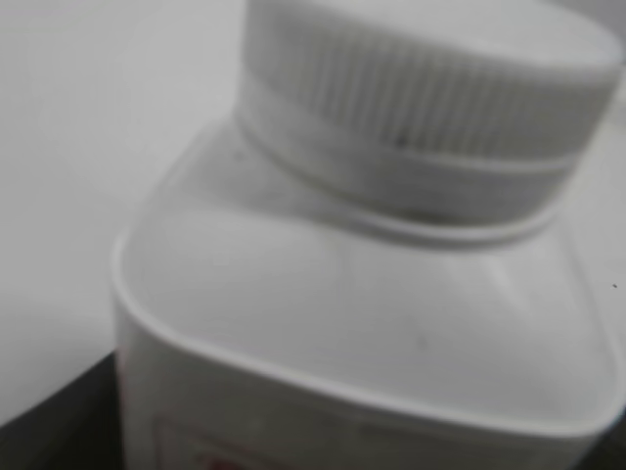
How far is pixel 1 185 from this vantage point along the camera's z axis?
18.9cm

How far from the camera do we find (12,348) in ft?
0.48

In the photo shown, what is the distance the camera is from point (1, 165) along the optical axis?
19.6 centimetres

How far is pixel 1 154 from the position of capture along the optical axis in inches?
7.90
